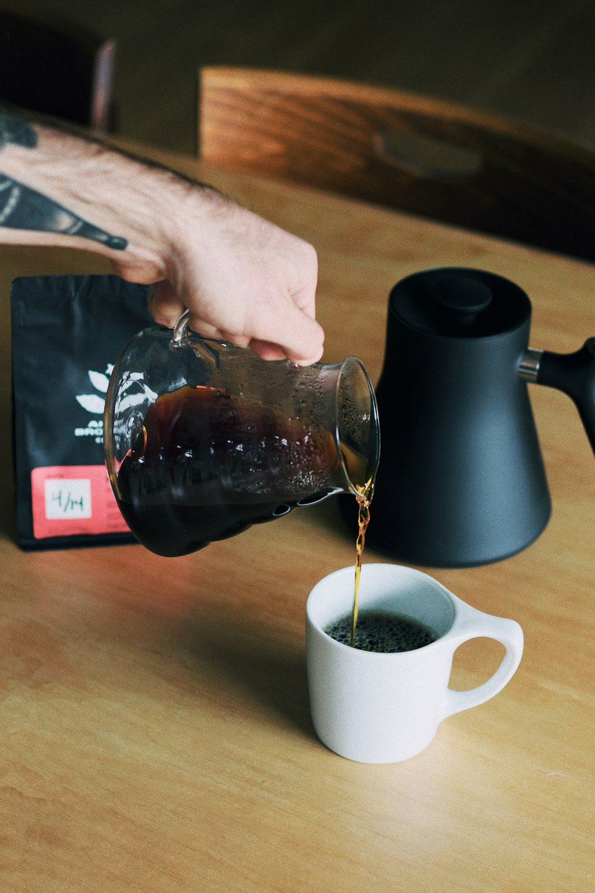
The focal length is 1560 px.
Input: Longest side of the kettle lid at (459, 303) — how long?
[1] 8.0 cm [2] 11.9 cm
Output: 1
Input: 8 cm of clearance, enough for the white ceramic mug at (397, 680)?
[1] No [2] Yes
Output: 1
